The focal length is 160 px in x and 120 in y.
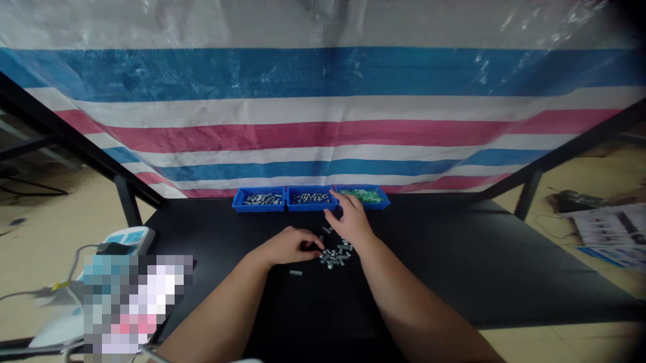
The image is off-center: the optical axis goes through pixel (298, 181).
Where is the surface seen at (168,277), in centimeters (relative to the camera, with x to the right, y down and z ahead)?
(-29.2, 28.5, 35.4)

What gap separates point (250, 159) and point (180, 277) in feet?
1.29

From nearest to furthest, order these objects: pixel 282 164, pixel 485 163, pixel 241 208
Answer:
pixel 282 164
pixel 241 208
pixel 485 163

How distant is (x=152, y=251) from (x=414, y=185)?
80.3 cm

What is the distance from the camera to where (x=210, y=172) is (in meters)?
0.43

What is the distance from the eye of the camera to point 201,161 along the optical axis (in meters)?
0.39

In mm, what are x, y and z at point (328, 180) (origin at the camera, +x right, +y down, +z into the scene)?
(93, -1, 495)

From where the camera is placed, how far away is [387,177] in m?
0.48

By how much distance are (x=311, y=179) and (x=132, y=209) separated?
0.51 m

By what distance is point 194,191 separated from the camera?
51.6cm

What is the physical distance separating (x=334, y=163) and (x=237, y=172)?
0.27m

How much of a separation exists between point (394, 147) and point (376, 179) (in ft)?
0.47

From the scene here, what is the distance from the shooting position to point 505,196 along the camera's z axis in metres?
0.53

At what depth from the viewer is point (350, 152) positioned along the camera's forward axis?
39.1 centimetres

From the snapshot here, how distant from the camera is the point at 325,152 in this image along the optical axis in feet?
1.27

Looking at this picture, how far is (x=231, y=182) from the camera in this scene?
0.47 m

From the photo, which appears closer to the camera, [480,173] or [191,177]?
[191,177]

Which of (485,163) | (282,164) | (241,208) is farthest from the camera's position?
(485,163)

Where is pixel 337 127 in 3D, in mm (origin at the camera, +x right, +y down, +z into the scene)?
(80, -146, 326)

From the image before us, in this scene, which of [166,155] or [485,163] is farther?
[485,163]

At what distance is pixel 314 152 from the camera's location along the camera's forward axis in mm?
386

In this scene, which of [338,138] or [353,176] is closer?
[338,138]

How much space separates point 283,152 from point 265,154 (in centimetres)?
4.2
